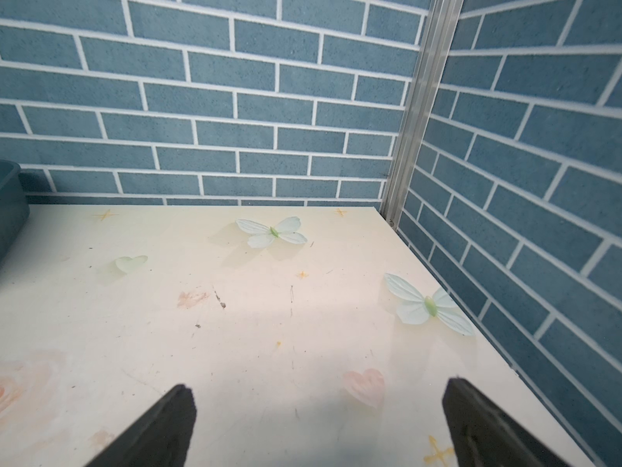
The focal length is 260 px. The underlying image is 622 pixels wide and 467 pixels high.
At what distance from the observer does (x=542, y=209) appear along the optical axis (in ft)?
0.921

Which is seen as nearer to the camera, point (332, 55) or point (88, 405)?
point (88, 405)

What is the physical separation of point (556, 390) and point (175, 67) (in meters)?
0.595

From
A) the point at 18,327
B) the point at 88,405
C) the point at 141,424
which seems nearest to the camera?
the point at 141,424

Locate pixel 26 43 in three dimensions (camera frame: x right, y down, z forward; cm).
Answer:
(-36.2, -22.5, 34.4)

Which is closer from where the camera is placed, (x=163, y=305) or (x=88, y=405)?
(x=88, y=405)

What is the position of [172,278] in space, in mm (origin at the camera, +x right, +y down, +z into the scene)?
(-163, 50, 306)

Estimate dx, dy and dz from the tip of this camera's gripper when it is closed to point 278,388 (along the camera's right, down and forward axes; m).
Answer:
(-0.028, 0.066, 0.119)

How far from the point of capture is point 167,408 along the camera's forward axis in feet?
0.264

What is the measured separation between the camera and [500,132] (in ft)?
1.091

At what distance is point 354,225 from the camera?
1.510ft

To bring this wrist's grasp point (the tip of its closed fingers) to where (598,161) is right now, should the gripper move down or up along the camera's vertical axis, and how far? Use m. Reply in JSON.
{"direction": "up", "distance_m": 0.114}

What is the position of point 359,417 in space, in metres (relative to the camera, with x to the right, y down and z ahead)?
(0.038, 0.135, 0.201)

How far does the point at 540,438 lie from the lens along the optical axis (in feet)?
0.651

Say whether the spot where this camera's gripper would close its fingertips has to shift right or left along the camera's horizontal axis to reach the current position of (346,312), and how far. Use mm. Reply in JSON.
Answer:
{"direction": "right", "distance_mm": 38}

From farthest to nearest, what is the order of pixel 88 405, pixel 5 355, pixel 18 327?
pixel 18 327
pixel 5 355
pixel 88 405

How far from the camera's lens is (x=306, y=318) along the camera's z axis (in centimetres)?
27.9

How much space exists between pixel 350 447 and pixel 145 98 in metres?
0.477

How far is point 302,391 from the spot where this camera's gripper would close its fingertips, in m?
0.138

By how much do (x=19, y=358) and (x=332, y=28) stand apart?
49.4 centimetres

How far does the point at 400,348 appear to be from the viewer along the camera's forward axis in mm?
259

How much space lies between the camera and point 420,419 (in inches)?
8.03

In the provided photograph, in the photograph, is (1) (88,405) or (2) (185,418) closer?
(2) (185,418)

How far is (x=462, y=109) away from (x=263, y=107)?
11.93 inches

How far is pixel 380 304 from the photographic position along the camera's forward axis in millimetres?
308

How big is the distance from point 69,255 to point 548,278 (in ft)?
1.788

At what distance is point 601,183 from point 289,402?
32.4cm
